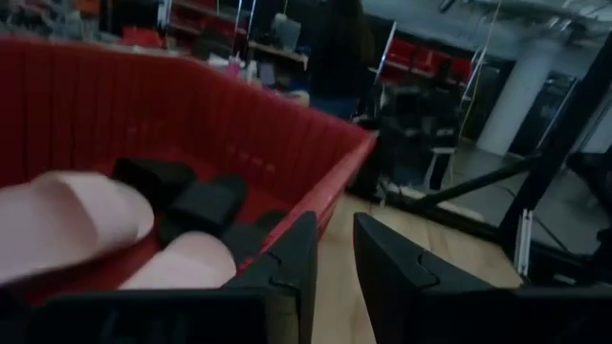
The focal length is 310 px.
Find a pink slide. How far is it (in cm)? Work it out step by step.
Pixel: (75, 215)
Opposite edges: (56, 172), (80, 262)
Apparent size = sqrt((80 - 56)**2 + (262 - 172)**2) = 93 px
True size ~ 9.4 cm
Distance = focal length * true size / apparent size = 310 * 9.4 / 93 = 31.3 cm
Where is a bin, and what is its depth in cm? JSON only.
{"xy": [102, 104], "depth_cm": 48.0}
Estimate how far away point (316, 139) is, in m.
0.578
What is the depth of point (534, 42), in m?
4.273
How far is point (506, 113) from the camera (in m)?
4.552
